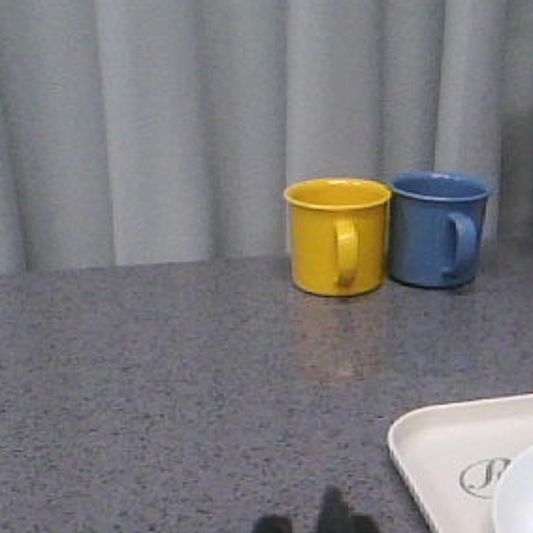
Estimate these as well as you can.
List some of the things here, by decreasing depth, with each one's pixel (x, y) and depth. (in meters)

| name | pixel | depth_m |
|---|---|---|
| blue mug | [436, 217] | 0.646 |
| yellow mug | [338, 225] | 0.628 |

